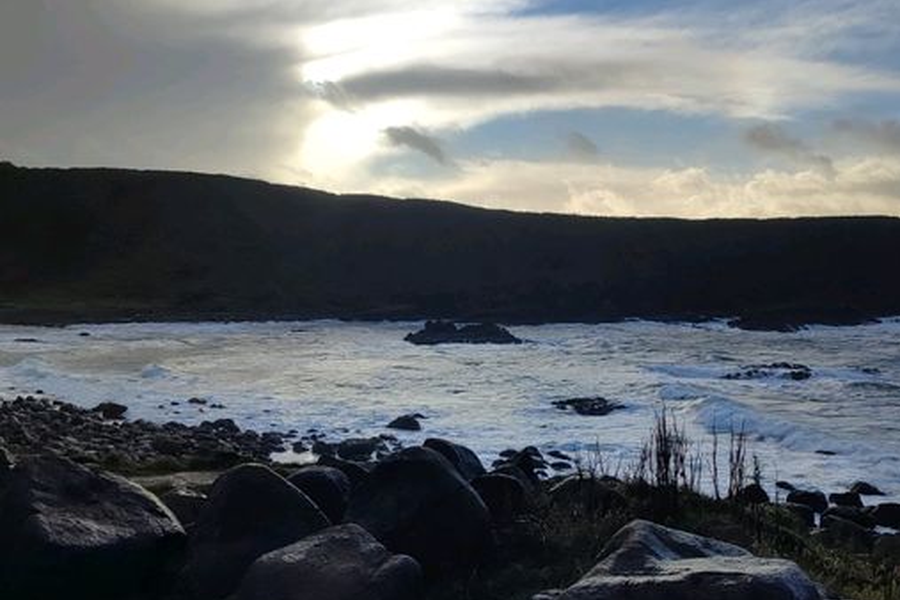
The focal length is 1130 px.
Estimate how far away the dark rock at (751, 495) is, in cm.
1248.0
